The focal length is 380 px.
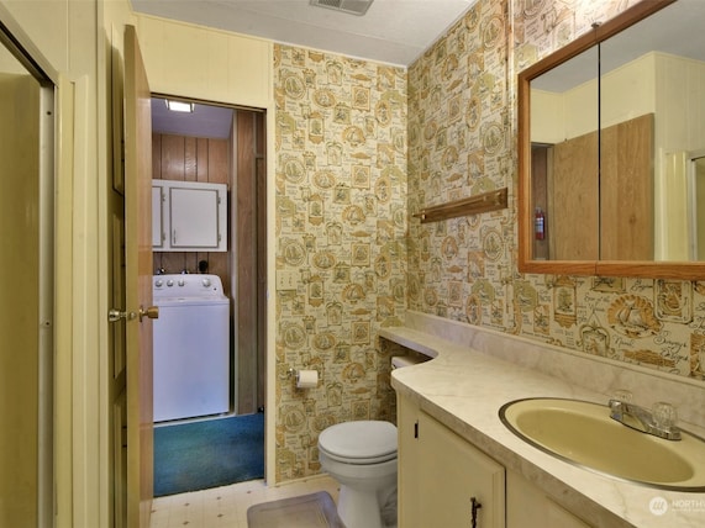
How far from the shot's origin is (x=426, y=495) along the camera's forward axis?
1164 millimetres

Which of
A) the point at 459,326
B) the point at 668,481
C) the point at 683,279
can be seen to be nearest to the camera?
the point at 668,481

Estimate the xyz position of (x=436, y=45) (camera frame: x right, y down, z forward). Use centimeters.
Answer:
(45, -118, 206)

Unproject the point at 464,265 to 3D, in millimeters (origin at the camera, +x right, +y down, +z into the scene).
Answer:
(542, 9, 1848)

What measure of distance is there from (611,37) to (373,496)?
192 centimetres

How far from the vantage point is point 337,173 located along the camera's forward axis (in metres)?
2.21

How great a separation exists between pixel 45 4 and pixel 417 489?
5.64ft

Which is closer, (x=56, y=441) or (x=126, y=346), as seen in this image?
(x=56, y=441)

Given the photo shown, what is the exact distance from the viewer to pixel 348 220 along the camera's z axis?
2.24 meters

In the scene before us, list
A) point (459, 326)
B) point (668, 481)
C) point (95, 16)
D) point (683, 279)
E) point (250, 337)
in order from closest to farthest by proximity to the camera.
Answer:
point (668, 481)
point (683, 279)
point (95, 16)
point (459, 326)
point (250, 337)

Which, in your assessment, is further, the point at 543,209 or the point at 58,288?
the point at 543,209

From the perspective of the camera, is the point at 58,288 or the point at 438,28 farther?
the point at 438,28

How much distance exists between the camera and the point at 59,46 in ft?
3.41

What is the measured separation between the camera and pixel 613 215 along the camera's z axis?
117cm

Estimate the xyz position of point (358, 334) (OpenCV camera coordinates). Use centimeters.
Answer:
(4, 42, 226)

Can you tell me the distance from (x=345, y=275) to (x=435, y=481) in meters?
1.29

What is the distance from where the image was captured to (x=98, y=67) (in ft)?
4.06

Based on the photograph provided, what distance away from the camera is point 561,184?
1354 mm

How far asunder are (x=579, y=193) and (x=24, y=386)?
183 cm

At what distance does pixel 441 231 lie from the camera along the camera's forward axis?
204 cm

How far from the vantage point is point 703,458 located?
0.78m

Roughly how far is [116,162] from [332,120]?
3.86ft

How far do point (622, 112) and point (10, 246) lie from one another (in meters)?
1.81
